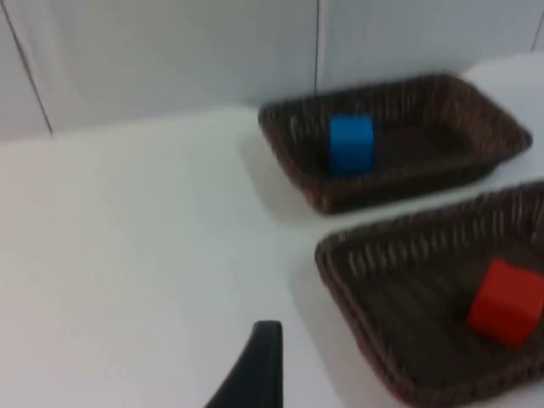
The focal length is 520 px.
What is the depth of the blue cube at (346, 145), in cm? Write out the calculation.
Real span: about 5.0 cm
Edge pixels: (330, 145), (373, 145)
Span in pixels = 373 - 330 = 43 px
Depth = focal length * real span / span in pixels = 520 * 5.0 / 43 = 60.5 cm
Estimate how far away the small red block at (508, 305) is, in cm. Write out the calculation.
Real span: about 6.6 cm
Edge pixels: (494, 338), (524, 269)
Span in pixels = sqrt((524 - 494)^2 + (338 - 269)^2) = 75 px
Depth = focal length * real span / span in pixels = 520 * 6.6 / 75 = 45.8 cm
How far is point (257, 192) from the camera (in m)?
0.638
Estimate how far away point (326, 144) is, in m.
0.686
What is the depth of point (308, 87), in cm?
81.5
